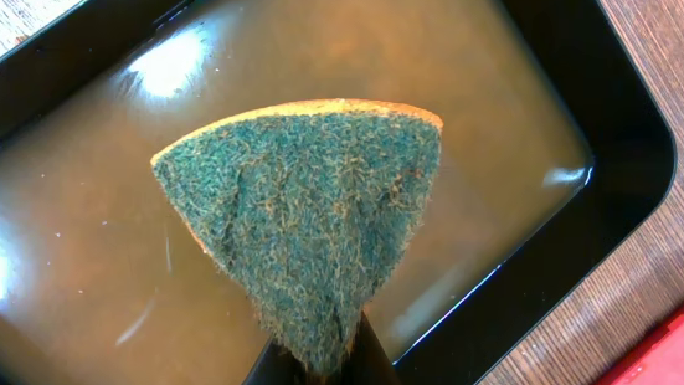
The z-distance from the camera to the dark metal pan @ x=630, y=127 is 6.9 inches.
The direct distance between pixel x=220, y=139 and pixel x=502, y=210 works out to 6.2 inches.
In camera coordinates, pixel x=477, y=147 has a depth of 7.4 inches.
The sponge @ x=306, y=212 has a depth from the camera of 2.8 inches.
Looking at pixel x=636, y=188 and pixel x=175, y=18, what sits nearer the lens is pixel x=175, y=18.
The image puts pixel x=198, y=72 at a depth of 6.1 inches.
